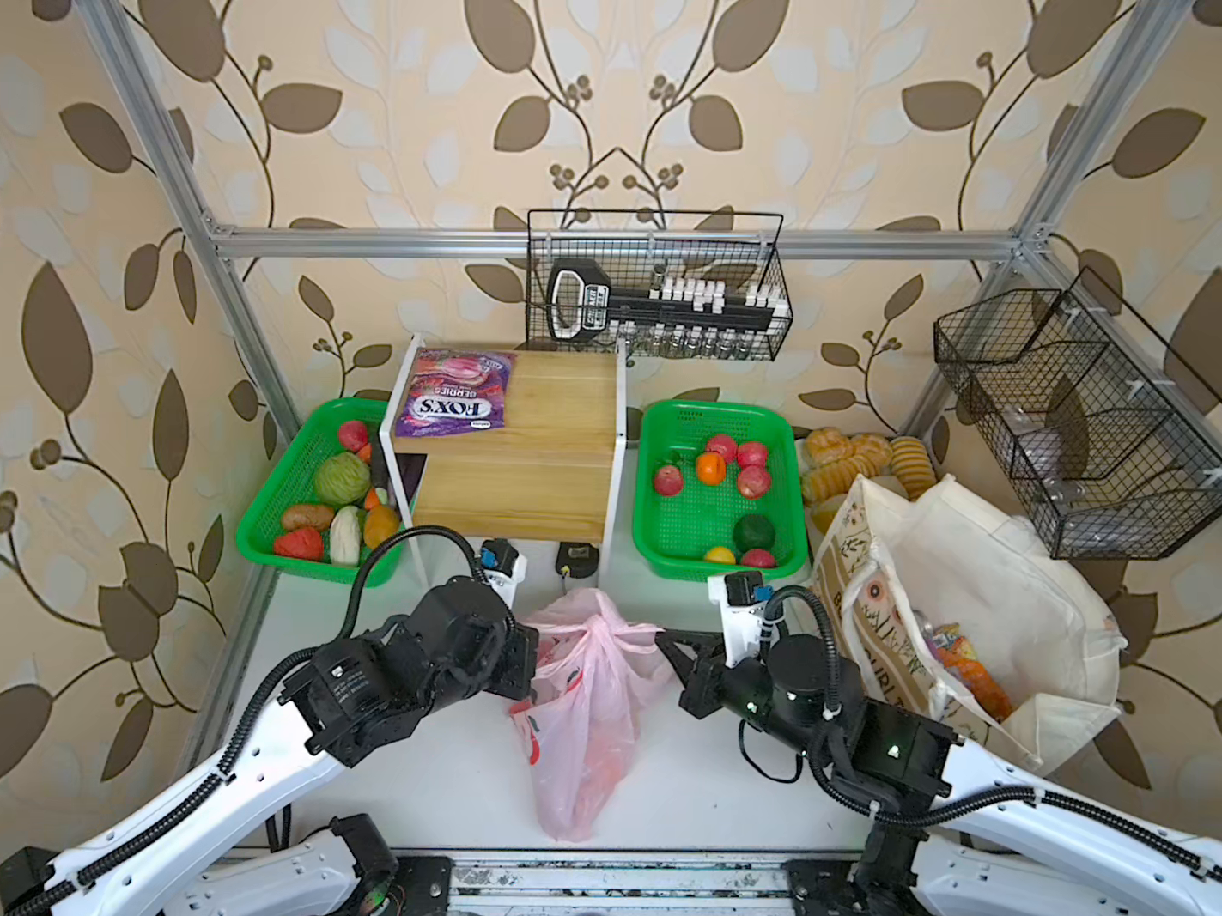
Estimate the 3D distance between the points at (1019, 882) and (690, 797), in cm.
36.2
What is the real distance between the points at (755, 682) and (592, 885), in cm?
36.1
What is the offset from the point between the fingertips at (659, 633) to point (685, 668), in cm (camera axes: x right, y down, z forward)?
2.4, 3.2, -3.0
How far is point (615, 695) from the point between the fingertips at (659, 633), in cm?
8.4
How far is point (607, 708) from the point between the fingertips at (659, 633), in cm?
10.1
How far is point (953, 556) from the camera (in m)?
0.791
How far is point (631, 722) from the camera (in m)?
0.746
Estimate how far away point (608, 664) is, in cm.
68.4
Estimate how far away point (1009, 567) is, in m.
0.751
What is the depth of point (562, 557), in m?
1.031
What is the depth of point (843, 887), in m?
0.750
